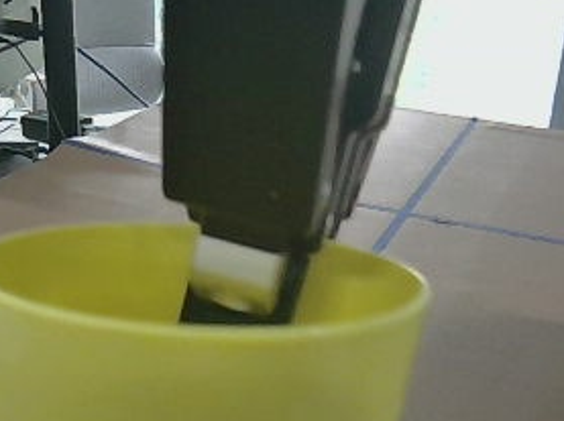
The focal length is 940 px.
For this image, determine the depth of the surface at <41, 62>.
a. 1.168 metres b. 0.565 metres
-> a
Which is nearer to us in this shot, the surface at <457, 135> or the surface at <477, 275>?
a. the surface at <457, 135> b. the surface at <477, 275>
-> b
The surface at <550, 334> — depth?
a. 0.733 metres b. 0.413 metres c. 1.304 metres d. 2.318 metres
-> a
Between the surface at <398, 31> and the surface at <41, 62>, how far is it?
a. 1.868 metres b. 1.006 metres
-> b
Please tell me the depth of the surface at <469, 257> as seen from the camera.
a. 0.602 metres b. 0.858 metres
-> b
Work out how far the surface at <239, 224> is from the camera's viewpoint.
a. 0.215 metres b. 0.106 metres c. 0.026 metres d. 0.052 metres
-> a
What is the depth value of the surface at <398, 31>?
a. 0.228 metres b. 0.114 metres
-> a
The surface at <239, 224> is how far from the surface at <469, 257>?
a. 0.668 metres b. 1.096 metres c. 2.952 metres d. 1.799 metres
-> a
